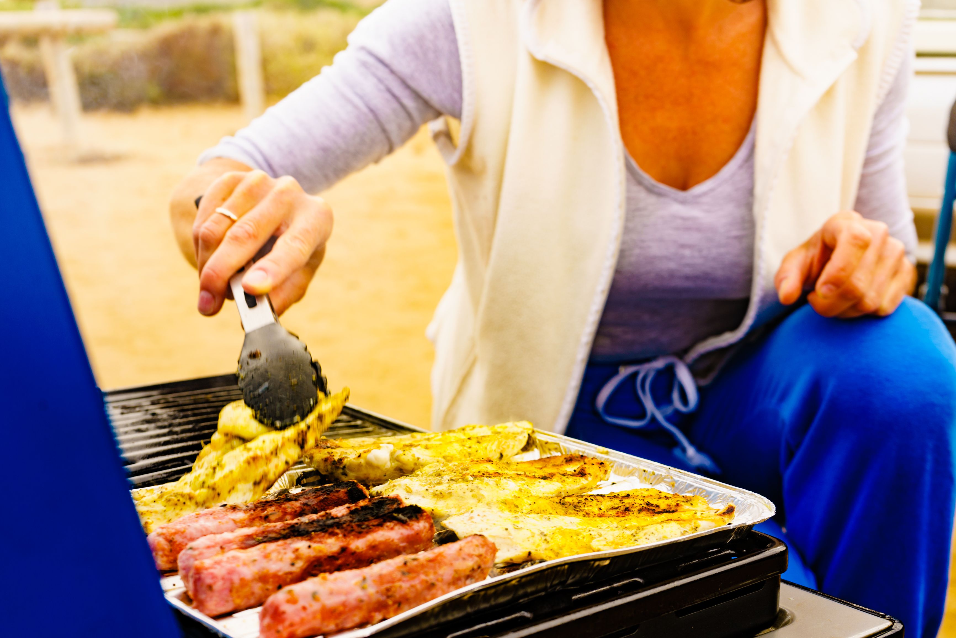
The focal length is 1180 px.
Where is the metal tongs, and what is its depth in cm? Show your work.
Pixel: (273, 364)
Endpoints: (239, 272), (294, 423)
Size in pixels = √((294 - 239)² + (423 - 272)²) = 161 px
Physical size ≈ 10.0 cm
Depth = focal length · physical size / size in pixels = 1180 · 10.0 / 161 = 73.3 cm
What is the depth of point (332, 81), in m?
0.971
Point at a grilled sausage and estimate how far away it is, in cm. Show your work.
Pixel: (306, 557)
Endpoints: (189, 593), (430, 519)
Size in pixels = √((430 - 189)² + (593 - 519)²) = 252 px
Physical size ≈ 13.4 cm
Depth = focal length · physical size / size in pixels = 1180 · 13.4 / 252 = 62.7 cm
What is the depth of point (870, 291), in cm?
88.2
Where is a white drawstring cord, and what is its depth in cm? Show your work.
Pixel: (659, 411)
Endpoints: (620, 366), (719, 469)
Size in pixels = √((719 - 620)² + (469 - 366)²) = 143 px
Physical size ≈ 12.1 cm
Depth = focal length · physical size / size in pixels = 1180 · 12.1 / 143 = 99.8 cm
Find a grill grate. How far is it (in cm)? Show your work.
Pixel: (192, 423)
Endpoints: (115, 428), (413, 428)
Size in pixels = 413 - 115 = 298 px
Physical size ≈ 22.9 cm
Depth = focal length · physical size / size in pixels = 1180 · 22.9 / 298 = 90.7 cm
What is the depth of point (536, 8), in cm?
94.1
